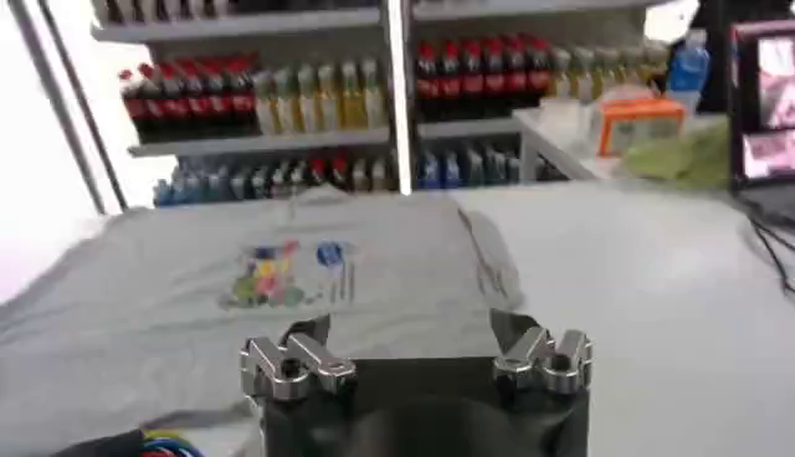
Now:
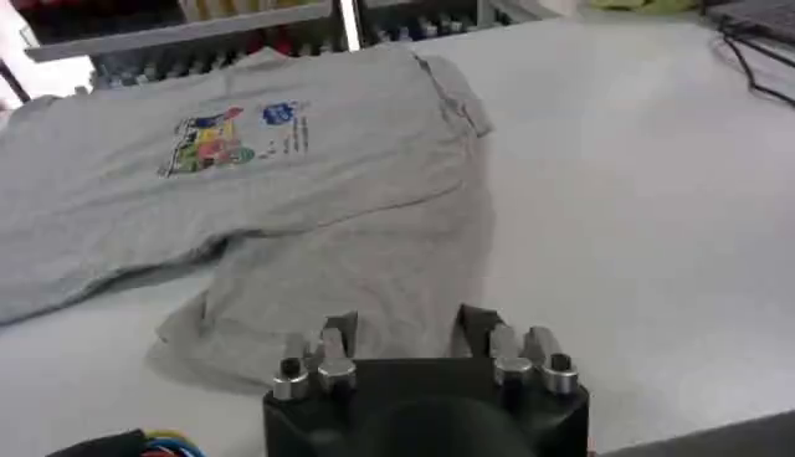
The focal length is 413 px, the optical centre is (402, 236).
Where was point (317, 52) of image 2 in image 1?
[370, 173]
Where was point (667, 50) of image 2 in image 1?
[698, 231]
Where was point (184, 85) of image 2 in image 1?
[252, 210]
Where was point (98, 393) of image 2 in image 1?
out of view
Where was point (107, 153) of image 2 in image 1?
[178, 275]
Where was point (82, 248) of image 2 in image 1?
[143, 379]
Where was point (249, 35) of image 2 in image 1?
[312, 150]
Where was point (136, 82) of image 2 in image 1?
[208, 182]
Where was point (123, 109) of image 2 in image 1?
[198, 229]
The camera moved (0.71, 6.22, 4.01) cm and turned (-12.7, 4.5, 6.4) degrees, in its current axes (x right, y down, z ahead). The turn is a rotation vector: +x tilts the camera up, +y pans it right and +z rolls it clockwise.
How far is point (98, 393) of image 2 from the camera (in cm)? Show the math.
In image 1: out of view, so can't triangulate
Depth ≈ 22.5 cm
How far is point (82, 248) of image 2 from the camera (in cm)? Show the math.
In image 1: (143, 379)
Lens distortion: small
Corrected for the turn = (143, 379) rotated by (12.7, -4.5, -6.4) degrees = (125, 316)
Parallax in y = 316 − 248 = 68 px
Pixels from centre = 316 − 236 = 80 px
Depth = (focal length × move down − pixels from centre × move ahead) ÷ parallax = (413 × 6.22 − 80 × 4.01) ÷ 68 = (2568.86 − 320.8) ÷ 68 = 2248.06 ÷ 68 = 33.1 cm
